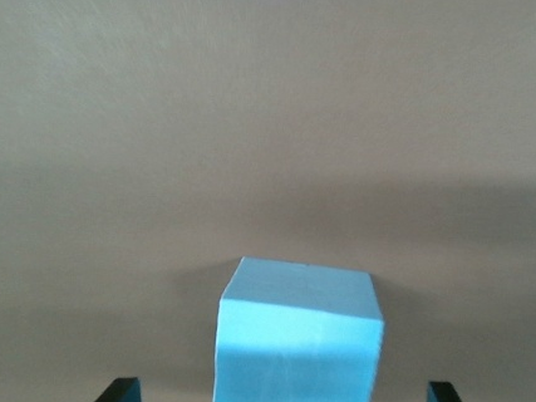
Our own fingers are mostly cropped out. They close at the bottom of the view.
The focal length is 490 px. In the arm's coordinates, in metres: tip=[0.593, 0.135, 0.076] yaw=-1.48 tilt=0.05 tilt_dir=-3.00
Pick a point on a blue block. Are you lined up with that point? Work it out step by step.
Blue block: pixel (296, 357)
Where the gripper would land: (290, 374)
Offset right in the image ≈ 0.003 m
Offset up in the image ≈ 0.006 m
Image right, in the arm's axes = (cos(yaw), sin(yaw)) = (cos(-1.48), sin(-1.48)) = (0.091, -0.996)
Image up, in the arm's axes = (-sin(yaw), cos(yaw)) = (0.996, 0.091)
Move = offset right * image right + offset up * image up = 0.003 * (0.091, -0.996) + 0.006 * (0.996, 0.091) = (0.006, -0.002) m
New position = tip + move = (0.593, 0.135) + (0.006, -0.002) = (0.599, 0.133) m
Length of the move = sqrt(0.006^2 + (-0.002)^2) = 0.006 m
Lined up (within 0.02 m)? 0.006 < 0.02, so yes
